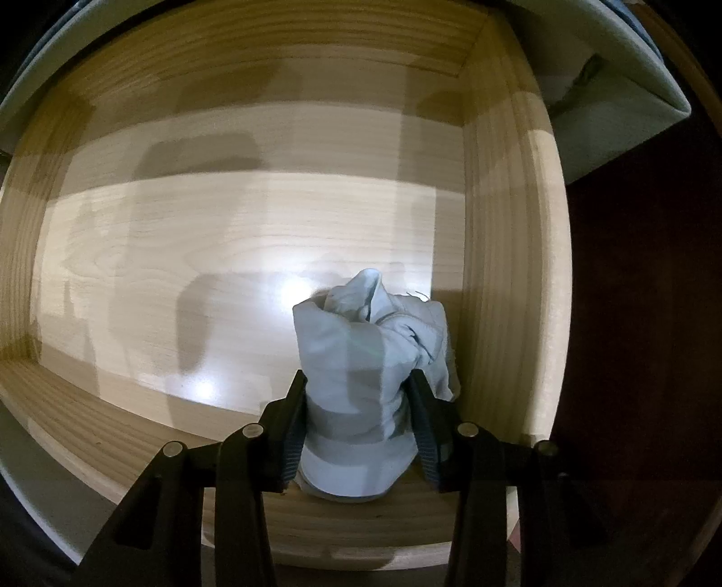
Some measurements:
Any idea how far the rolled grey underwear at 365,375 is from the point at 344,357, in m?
0.010 m
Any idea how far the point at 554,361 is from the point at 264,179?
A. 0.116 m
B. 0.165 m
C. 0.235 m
B
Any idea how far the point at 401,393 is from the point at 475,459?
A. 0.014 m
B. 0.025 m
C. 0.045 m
C
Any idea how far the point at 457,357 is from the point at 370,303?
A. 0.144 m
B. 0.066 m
B
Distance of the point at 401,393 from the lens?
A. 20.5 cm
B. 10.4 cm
B
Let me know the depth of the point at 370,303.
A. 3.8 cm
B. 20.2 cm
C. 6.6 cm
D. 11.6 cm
D
